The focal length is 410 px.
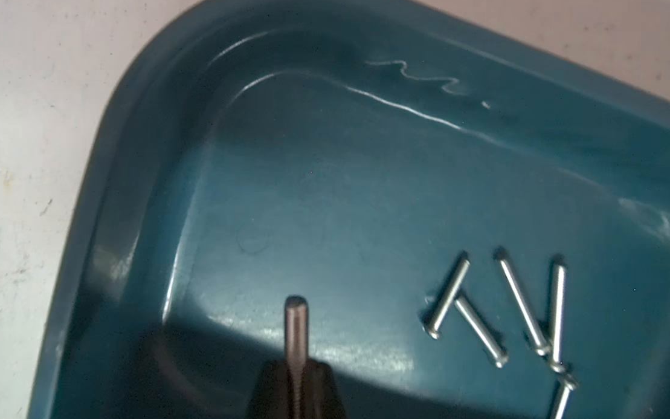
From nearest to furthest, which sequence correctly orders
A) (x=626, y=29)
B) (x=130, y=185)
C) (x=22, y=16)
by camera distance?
1. (x=130, y=185)
2. (x=22, y=16)
3. (x=626, y=29)

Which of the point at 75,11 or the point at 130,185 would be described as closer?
the point at 130,185

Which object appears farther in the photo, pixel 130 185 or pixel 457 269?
pixel 457 269

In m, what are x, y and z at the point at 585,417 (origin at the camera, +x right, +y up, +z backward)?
(0.110, -0.085, -0.207)

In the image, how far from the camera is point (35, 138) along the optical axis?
0.138 m

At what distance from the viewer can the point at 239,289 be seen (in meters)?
0.165

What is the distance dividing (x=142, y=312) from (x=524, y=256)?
0.154m

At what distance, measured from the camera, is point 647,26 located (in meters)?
0.163

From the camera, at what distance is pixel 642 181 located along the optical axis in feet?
0.561

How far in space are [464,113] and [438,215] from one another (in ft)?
0.129

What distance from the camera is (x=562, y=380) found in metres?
0.198

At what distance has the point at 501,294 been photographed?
0.183m

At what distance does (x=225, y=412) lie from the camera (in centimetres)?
17.2

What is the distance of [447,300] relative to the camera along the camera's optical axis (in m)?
0.178

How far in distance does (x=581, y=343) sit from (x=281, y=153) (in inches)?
5.98

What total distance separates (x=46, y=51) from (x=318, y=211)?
0.114 meters

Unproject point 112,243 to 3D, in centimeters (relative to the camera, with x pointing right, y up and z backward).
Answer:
(-5.8, -0.8, -10.1)

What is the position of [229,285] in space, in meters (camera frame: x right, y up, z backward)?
(-0.043, -0.028, -0.164)

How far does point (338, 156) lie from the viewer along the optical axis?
0.156 m

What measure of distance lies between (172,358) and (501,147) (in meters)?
0.153

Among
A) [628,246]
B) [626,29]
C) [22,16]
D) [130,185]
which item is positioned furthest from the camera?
[628,246]

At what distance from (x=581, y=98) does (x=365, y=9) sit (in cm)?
5.6

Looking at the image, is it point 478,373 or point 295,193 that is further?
point 478,373
